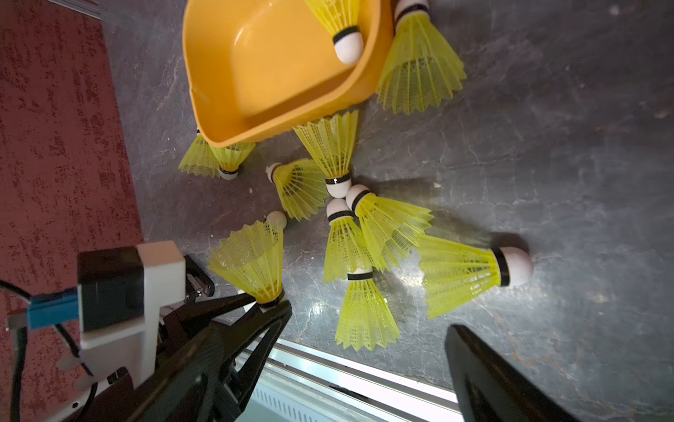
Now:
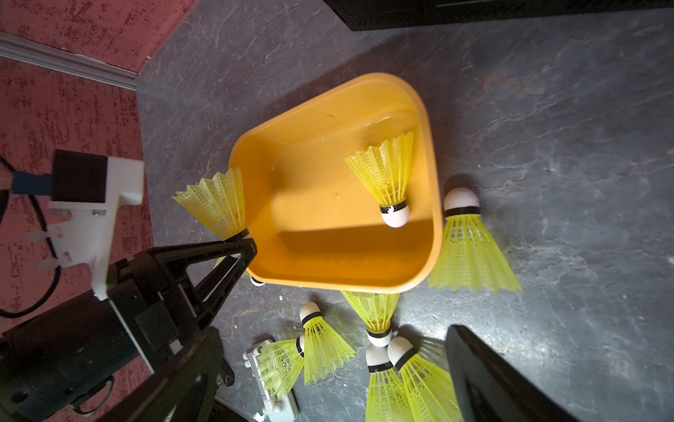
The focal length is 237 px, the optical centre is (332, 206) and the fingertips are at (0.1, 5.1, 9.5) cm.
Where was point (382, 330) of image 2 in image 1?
[339, 175]
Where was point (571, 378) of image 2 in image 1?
[516, 175]
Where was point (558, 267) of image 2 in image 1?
[505, 59]
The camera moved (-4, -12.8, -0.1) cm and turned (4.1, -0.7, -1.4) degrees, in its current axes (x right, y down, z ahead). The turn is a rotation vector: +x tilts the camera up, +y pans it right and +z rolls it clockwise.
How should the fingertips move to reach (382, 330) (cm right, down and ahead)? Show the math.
Match in image 1: (339, 175)
Lens distortion: small, but non-square pixels can throw off triangulation
Depth by eye ≈ 24.1 cm
Right of the camera ≈ 5.1 cm
Down from the camera ≈ 11.8 cm
Offset = (right, down, depth) − fingertips = (5.1, 11.8, 24.1) − (0.1, 5.1, 9.5) = (5.0, 6.7, 14.6) cm
Between the fingers? no
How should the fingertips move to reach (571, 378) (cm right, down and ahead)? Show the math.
Match in image 1: (516, 175)
Lens distortion: small, but non-square pixels can throw off triangulation
Depth by eye ≈ 18.1 cm
Right of the camera ≈ 18.3 cm
Down from the camera ≈ 12.3 cm
Offset = (right, down, depth) − fingertips = (18.3, 12.3, 18.1) − (0.1, 5.1, 9.5) = (18.2, 7.2, 8.6) cm
Between the fingers? no
